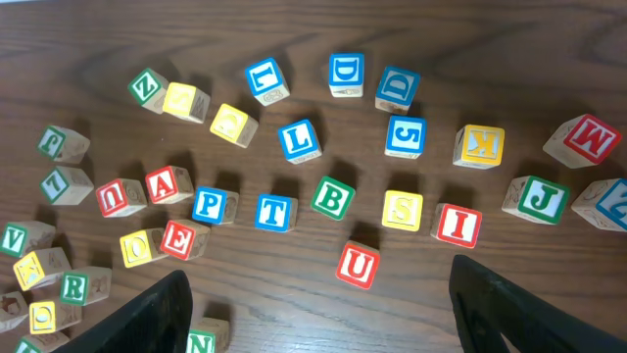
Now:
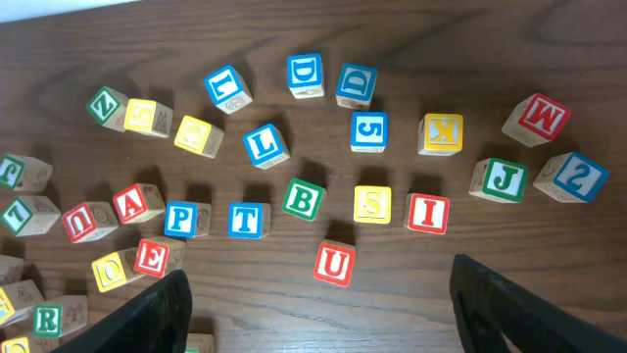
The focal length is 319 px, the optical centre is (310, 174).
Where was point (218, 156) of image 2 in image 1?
[251, 146]
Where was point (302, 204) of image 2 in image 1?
[331, 203]
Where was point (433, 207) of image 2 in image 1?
[464, 219]
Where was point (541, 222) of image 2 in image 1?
[575, 247]
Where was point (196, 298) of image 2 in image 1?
[215, 285]
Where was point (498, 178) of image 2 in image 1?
[535, 198]
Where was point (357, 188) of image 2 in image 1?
[388, 193]
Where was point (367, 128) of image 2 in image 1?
[405, 134]
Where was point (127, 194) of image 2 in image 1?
[160, 175]
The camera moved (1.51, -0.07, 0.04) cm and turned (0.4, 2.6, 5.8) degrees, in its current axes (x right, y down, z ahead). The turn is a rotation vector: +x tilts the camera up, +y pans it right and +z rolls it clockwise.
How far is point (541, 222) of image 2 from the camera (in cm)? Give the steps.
Same point in image 1: (575, 247)
Lens distortion: small
With the camera's turn undone = (575, 247) rotated by (-0.4, -2.6, -5.8) degrees = (558, 221)
Parallax in x = 558 − 541 = 17 px
Pixels from centre = 558 − 310 = 248 px
Depth = (focal length × move right − pixels from centre × move ahead) / parallax = (319 × 1.51 − 248 × 0.04) / 17 = (481.69 − 9.92) / 17 = 471.77 / 17 = 27.8 cm
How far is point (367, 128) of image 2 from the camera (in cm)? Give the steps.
Same point in image 1: (405, 134)
Lens distortion: small
With the camera's turn undone = (405, 134) rotated by (-0.4, -2.6, -5.8) degrees = (385, 128)
Parallax in x = 385 − 367 = 18 px
Pixels from centre = 385 − 310 = 75 px
Depth = (focal length × move right − pixels from centre × move ahead) / parallax = (319 × 1.51 − 75 × 0.04) / 18 = (481.69 − 3) / 18 = 478.69 / 18 = 26.6 cm
